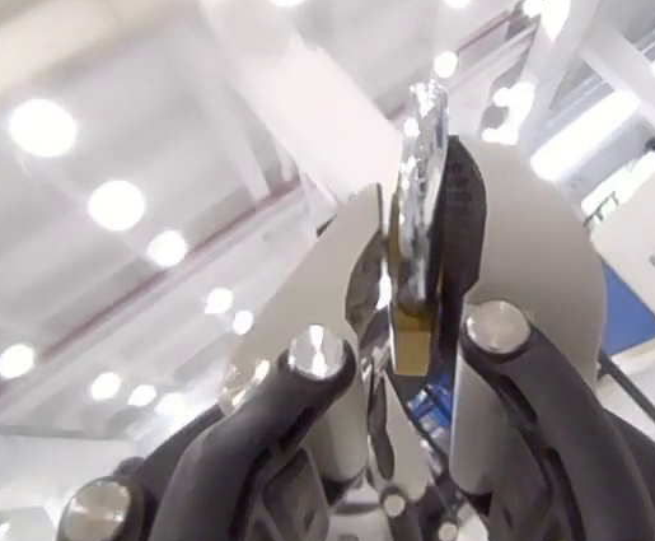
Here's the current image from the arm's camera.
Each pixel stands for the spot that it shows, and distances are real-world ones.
Input: What's the distance between the spot at 83,430 and the spot at 363,135?
Output: 4.7 metres
Input: Where along the depth axis is the spot at 83,430, counting from the camera?
Output: 6.4 metres
Input: Please tell me the depth of the spot at 592,164 as seen from the camera.
Output: 5.3 metres
Input: Need to know the nearer one: the spot at 126,222 or the spot at 363,135.
Output: The spot at 363,135
